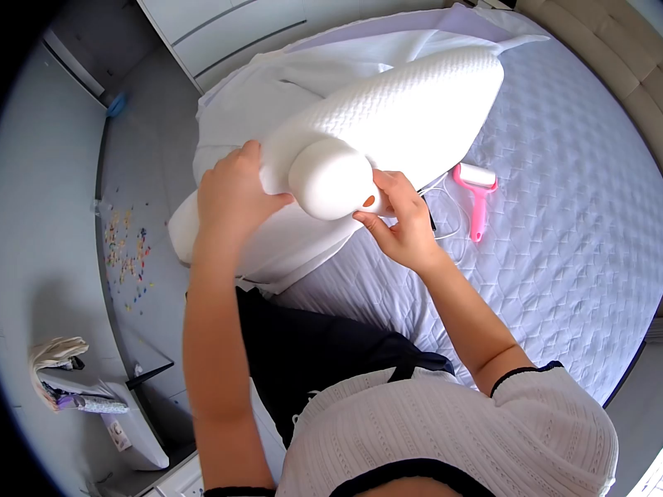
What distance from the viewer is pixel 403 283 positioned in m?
0.53

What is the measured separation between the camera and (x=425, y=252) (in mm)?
287

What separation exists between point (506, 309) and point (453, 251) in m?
0.20

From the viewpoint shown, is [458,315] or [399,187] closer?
[399,187]

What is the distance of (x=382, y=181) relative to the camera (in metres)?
0.26

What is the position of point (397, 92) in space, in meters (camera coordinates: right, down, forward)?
(0.072, -0.185, 0.251)

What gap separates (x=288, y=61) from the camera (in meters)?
0.60

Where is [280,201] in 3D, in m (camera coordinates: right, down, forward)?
(-0.062, -0.055, 0.298)

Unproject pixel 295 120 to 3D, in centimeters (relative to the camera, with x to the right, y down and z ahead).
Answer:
(-4.4, -14.4, 26.2)

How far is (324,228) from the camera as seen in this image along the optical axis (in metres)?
0.43

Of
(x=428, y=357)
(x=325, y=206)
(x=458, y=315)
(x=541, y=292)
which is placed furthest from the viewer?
(x=541, y=292)

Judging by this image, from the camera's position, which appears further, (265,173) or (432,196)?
(432,196)

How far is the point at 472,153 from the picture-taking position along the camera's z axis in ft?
1.90

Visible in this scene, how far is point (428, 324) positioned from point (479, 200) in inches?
12.26

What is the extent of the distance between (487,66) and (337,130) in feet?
0.84

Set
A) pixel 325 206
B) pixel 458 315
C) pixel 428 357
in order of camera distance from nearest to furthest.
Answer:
pixel 325 206, pixel 458 315, pixel 428 357

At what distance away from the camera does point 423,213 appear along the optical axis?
27.0 cm

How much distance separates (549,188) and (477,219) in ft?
1.06

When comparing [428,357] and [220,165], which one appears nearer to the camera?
[220,165]

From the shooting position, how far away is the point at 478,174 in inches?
20.82

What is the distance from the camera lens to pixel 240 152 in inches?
9.88

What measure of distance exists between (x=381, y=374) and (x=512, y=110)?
0.90 meters

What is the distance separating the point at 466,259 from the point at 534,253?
0.21 meters
